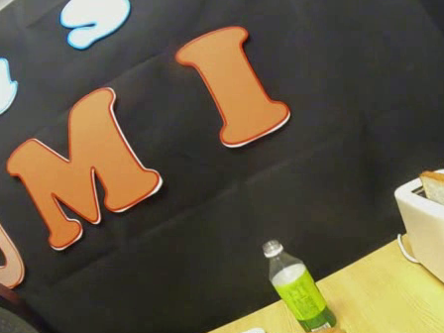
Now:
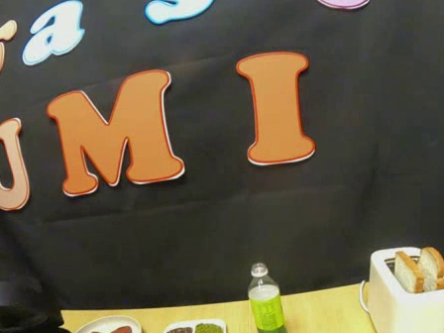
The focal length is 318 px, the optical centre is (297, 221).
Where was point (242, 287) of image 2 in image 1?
[267, 282]
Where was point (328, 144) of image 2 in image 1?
[301, 101]
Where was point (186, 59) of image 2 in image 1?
[124, 70]
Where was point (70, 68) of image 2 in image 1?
[16, 122]
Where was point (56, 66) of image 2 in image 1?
[2, 125]
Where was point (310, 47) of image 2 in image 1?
[243, 17]
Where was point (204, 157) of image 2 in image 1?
[177, 159]
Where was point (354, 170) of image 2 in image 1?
[339, 121]
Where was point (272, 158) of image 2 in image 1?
[248, 135]
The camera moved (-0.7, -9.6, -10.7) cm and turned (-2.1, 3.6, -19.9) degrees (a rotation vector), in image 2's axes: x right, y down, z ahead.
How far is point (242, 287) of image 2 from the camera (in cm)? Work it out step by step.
In image 1: (267, 282)
Lens distortion: too large to triangulate
Depth ≈ 87.4 cm
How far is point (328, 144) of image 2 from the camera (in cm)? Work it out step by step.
In image 1: (301, 101)
Lens distortion: too large to triangulate
Depth ≈ 76.6 cm
